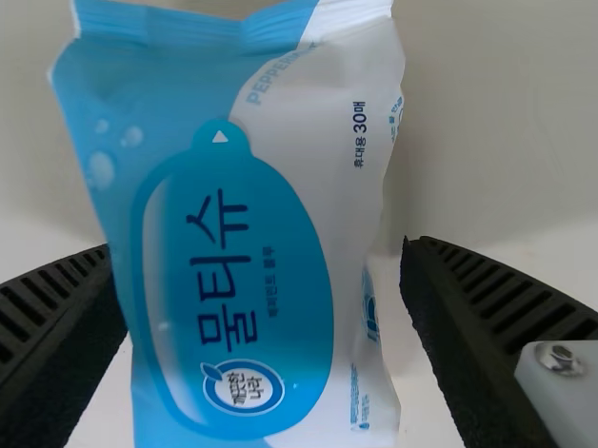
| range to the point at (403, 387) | 6.3 in |
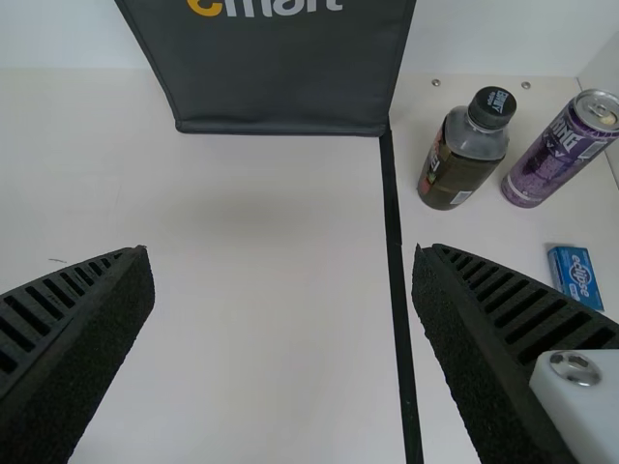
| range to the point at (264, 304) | 17.3 in |
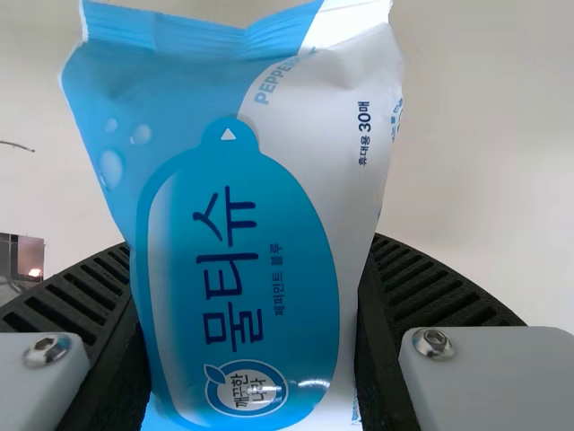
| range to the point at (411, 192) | 8.5 in |
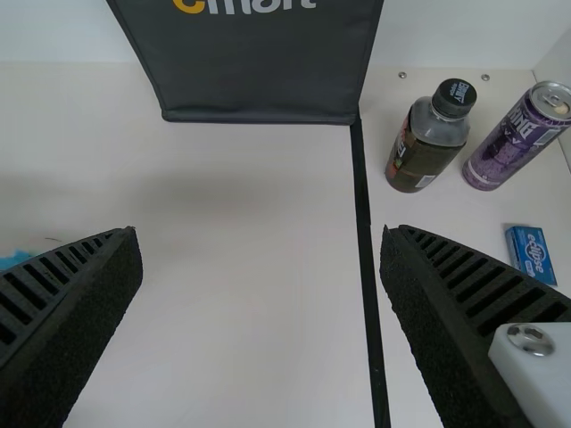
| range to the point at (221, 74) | 17.9 in |
